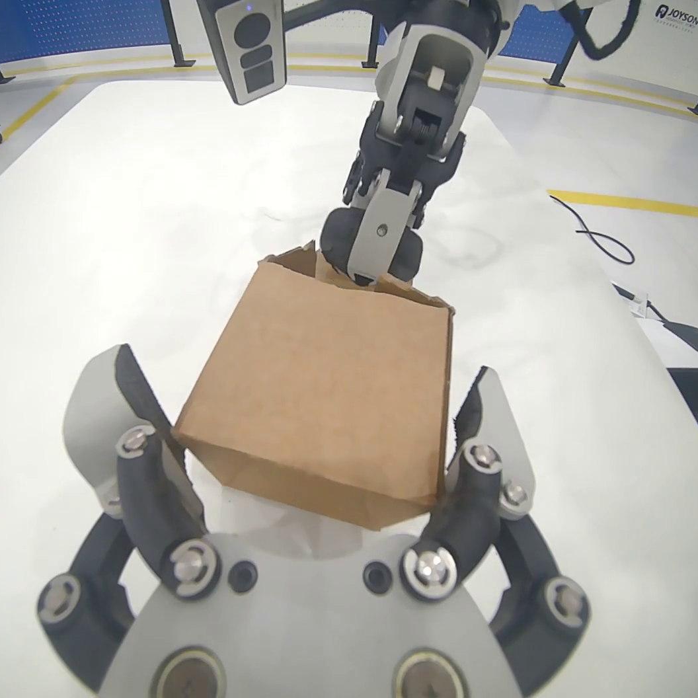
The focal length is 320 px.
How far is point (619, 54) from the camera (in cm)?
223.3
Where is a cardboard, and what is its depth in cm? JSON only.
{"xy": [317, 403], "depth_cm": 10.0}
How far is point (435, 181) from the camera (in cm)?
15.2
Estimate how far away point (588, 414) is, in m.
0.19
